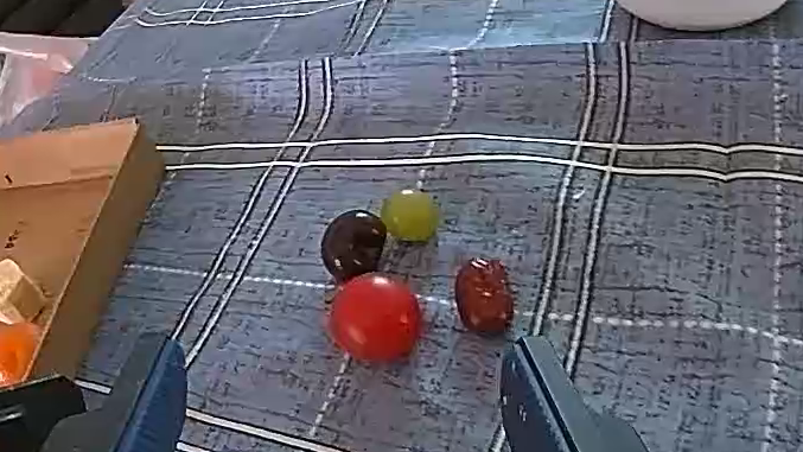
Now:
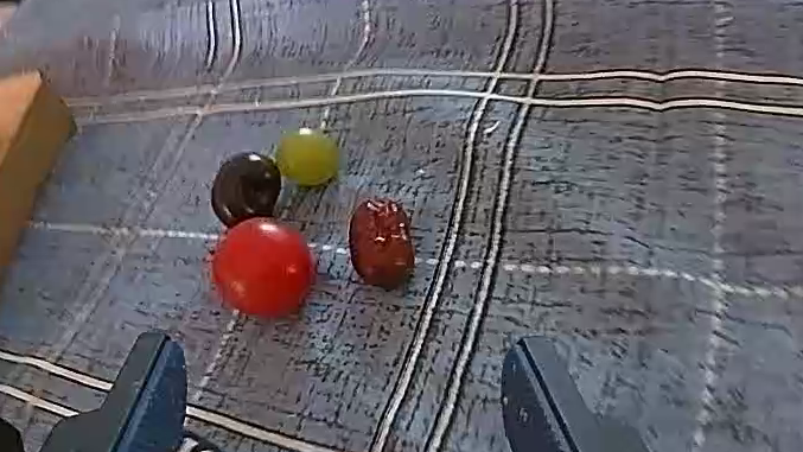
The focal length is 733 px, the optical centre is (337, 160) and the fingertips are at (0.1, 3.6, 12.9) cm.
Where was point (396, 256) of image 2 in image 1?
[499, 309]
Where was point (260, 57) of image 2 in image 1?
[352, 115]
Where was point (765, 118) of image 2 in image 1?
out of view
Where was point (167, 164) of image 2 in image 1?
[267, 214]
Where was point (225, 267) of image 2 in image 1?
[343, 317]
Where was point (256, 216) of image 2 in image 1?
[367, 270]
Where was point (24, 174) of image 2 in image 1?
[122, 219]
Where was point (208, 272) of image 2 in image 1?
[319, 319]
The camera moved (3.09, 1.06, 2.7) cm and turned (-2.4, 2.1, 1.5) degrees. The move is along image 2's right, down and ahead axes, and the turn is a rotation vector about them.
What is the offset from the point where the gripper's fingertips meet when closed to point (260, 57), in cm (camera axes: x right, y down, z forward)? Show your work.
In image 1: (352, 115)
Lens distortion: small
With the camera's turn undone = (352, 115) rotated by (2.4, -2.1, -1.5) degrees = (324, 84)
Shift in x = 324 - 260 = 64 px
Pixels from centre = 324 - 337 = -13 px
Depth = (focal length * move right - pixels from centre * move ahead) / shift = (733 * 3.09 - (-13) * 2.7) / 64 = (2264.97 - (-35.1)) / 64 = 2300.07 / 64 = 35.9 cm
Right of the camera = (x - centre x) * depth / focal length = (260 - 337) * 35.9 / 733 = -3.8 cm
Down from the camera = (y - centre y) * depth / focal length = (57 - 160) * 35.9 / 733 = -5.0 cm
Offset = (right, down, depth) - fingertips = (-3.8, -5.0, 35.9) - (0.1, 3.6, 12.9) = (-3.9, -8.6, 23.0) cm
Would closing now pinch that exact spot? no
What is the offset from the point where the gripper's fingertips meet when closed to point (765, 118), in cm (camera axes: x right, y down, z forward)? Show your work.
In image 1: out of view, so can't triangulate
Depth: about 21.6 cm
Right of the camera: about 14.4 cm
Down from the camera: about -1.4 cm
Offset = (right, down, depth) - fingertips = (14.4, -1.4, 21.6) - (0.1, 3.6, 12.9) = (14.3, -5.0, 8.7) cm
Would closing now pinch that exact spot? no
